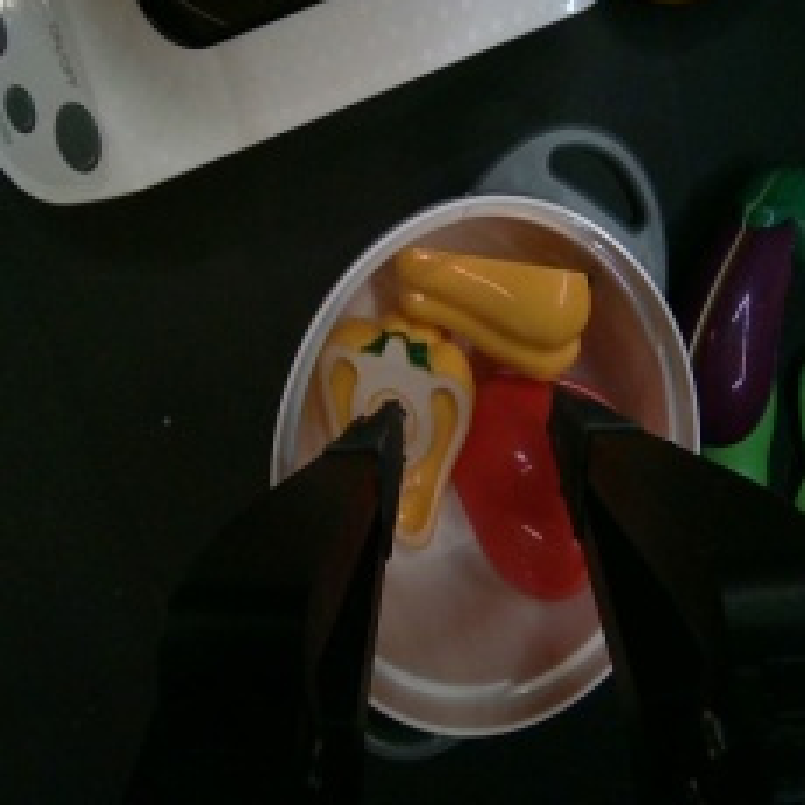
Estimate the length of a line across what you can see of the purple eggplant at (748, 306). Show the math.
Real size ≈ 2.8 cm
Edges: (707, 297), (782, 315)
Size in the image = √((782 - 707)² + (315 - 297)²) = 77 px
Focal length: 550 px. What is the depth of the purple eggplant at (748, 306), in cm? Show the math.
Depth = focal length · real size / size in the image = 550 · 2.8 / 77 = 20.0 cm
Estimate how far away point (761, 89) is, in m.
0.205
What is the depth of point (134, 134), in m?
0.149
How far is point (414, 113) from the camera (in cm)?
18.4
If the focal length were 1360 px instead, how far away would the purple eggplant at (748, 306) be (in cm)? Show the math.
Depth = focal length · real size / size in the image = 1360 · 2.8 / 77 = 49.5 cm
